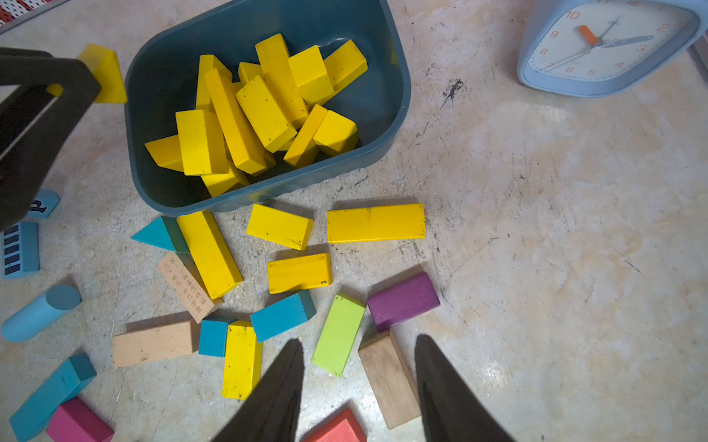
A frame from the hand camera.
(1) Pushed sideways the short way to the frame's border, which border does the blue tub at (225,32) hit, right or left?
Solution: left
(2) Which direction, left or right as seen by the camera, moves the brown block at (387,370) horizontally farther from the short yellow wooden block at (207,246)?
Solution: right
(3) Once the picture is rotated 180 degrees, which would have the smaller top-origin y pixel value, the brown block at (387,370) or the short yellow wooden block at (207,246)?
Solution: the brown block
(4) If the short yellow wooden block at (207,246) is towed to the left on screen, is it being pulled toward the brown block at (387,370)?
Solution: no
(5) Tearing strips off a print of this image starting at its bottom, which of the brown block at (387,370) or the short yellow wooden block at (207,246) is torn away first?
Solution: the brown block
